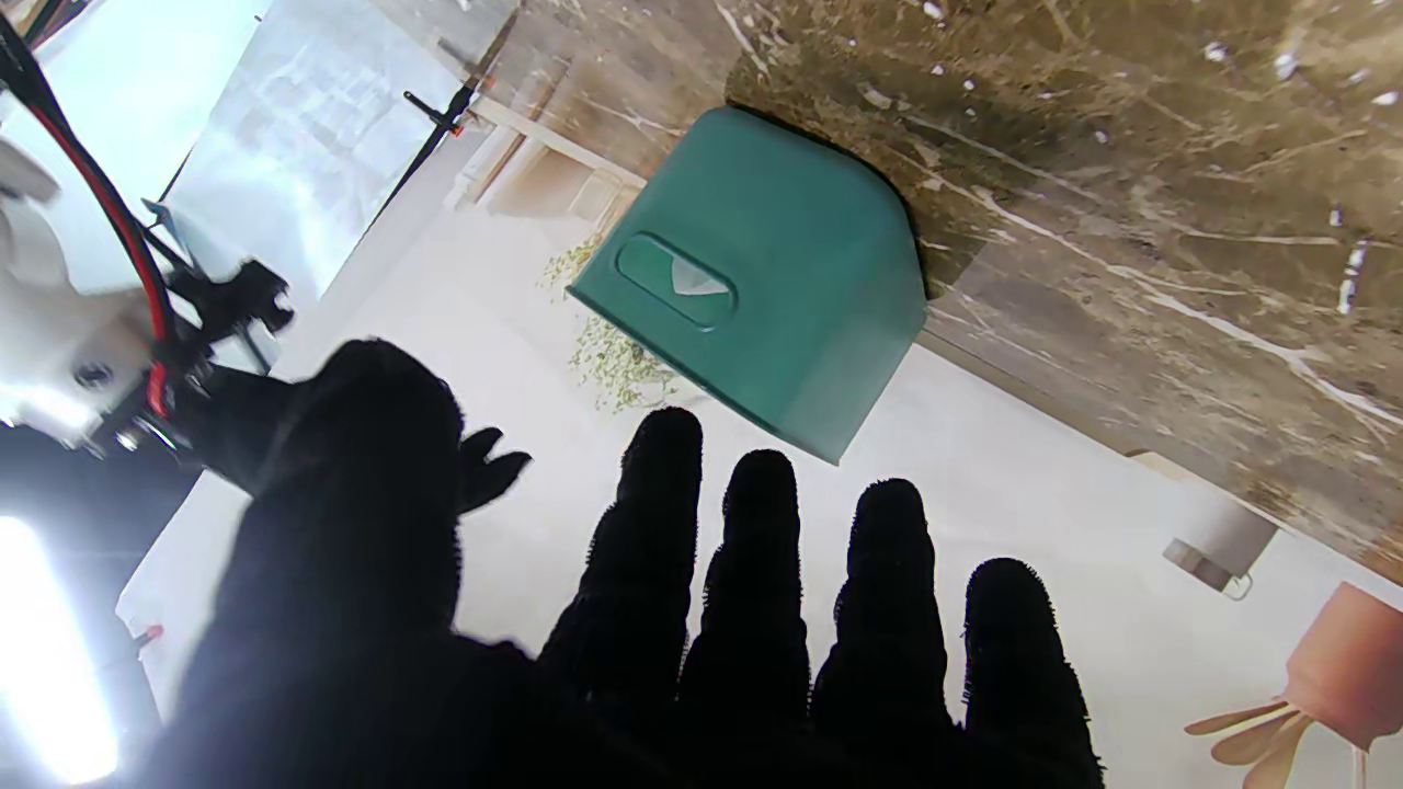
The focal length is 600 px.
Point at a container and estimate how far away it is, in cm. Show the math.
Position in the image: (768, 273)
Edges: (696, 385), (851, 158)
Size in pixels = √((851 − 696)² + (385 − 158)²) = 275 px
Actual size ≈ 14.3 cm
Distance from the camera = focal length × actual size ÷ size in pixels = 600 × 14.3 ÷ 275 = 31.2 cm
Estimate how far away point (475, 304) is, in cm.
95.7
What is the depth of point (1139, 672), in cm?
48.8
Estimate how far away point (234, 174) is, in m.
2.011
